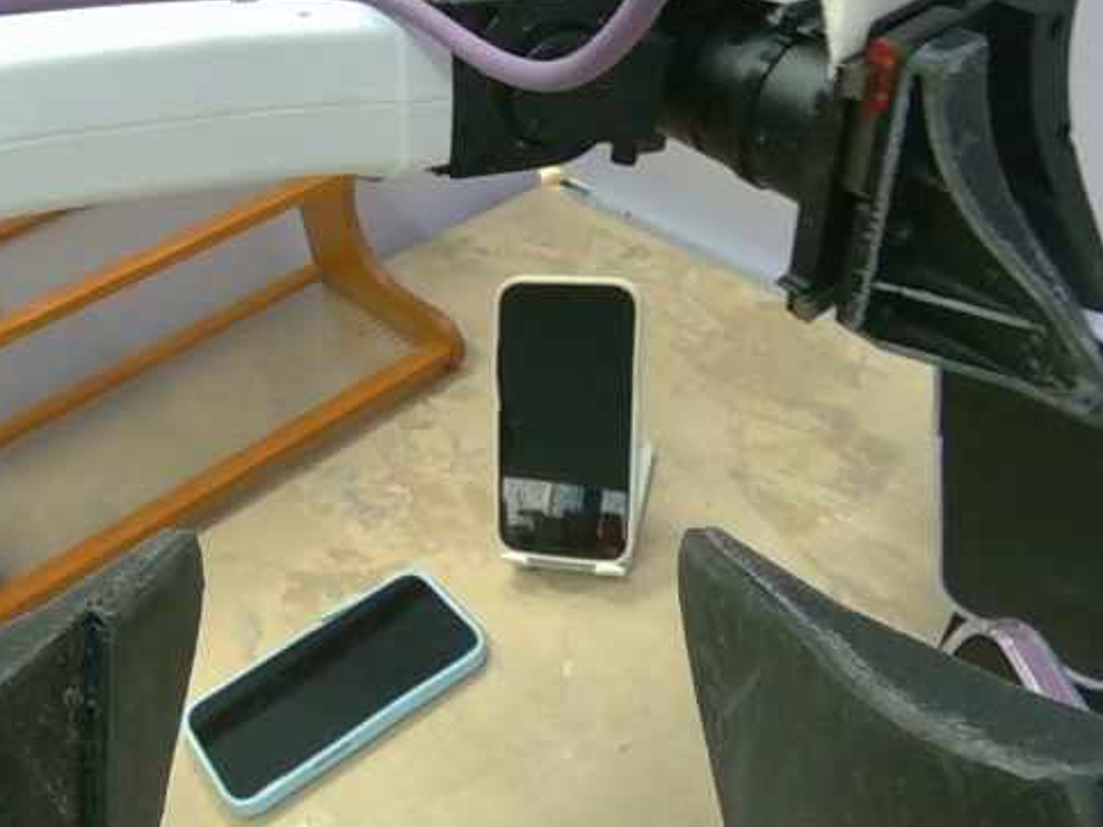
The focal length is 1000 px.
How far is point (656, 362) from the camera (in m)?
0.684
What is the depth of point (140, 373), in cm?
74.6
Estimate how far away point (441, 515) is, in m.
0.603
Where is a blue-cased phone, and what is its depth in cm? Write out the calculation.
Location: (393, 645)
Opposite edges: (207, 773), (457, 606)
Size in pixels = √((457 - 207)² + (773 - 606)²) = 301 px
Physical size ≈ 15.1 cm
Depth = focal length · physical size / size in pixels = 1000 · 15.1 / 301 = 50.2 cm
